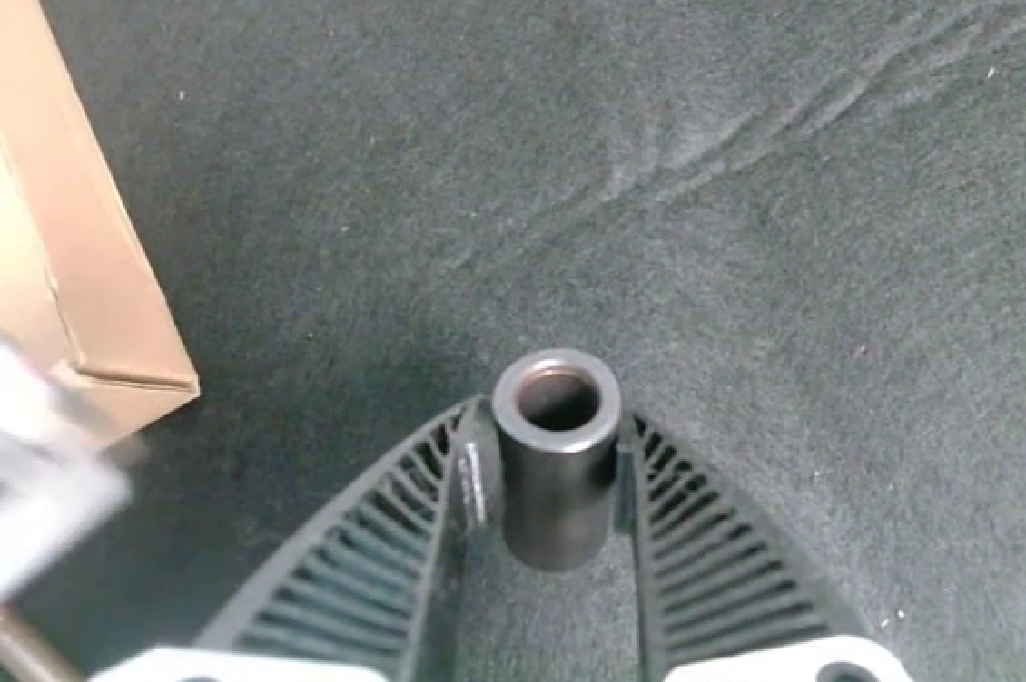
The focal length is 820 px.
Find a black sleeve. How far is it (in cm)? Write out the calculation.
Pixel: (554, 456)
Edge pixels: (502, 459), (616, 459)
Span in pixels = 616 - 502 = 114 px
Physical span ≈ 1.7 cm
Distance = focal length × physical span / span in pixels = 820 × 1.7 / 114 = 12.2 cm
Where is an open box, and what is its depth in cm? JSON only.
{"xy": [73, 231], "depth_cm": 18.8}
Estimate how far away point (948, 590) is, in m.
0.172
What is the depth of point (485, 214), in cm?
20.2
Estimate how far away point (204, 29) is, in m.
0.226
